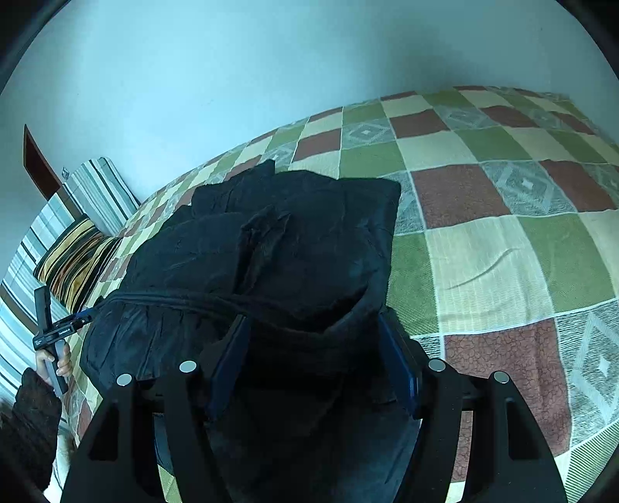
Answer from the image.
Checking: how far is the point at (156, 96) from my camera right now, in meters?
0.572 meters
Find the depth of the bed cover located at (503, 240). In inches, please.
6.5 inches
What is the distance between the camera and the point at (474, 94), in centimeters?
35.0 centimeters
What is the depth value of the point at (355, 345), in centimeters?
14.0 centimeters
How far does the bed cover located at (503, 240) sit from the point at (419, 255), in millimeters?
86 millimeters
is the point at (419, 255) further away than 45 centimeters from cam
no
